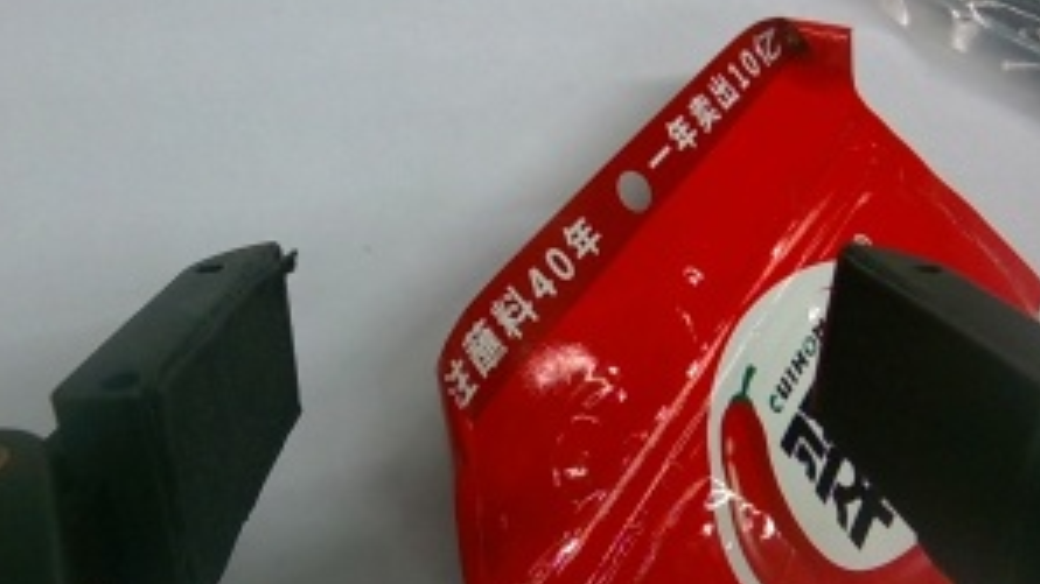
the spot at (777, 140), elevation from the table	0.7 in
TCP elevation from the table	1.2 in
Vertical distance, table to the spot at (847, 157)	0.6 in
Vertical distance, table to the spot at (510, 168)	0.0 in
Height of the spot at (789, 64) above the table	0.9 in
